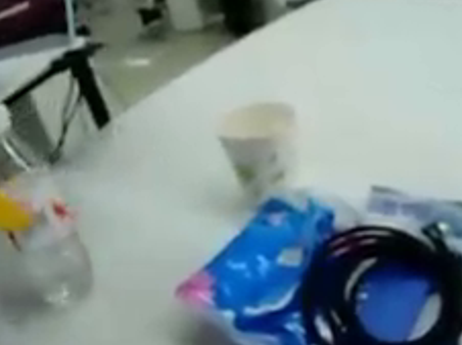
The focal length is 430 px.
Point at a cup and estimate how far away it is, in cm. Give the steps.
Pixel: (256, 148)
Edge pixels: (225, 153), (293, 153)
Apparent size = 293 − 225 = 68 px
True size ≈ 5.8 cm
Distance = focal length × true size / apparent size = 430 × 5.8 / 68 = 36.7 cm
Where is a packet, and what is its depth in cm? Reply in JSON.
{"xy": [264, 272], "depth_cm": 30.6}
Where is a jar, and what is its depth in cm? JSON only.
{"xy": [52, 254], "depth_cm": 30.7}
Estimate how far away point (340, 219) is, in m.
0.347
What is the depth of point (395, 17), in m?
0.860
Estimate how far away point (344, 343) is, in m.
0.252
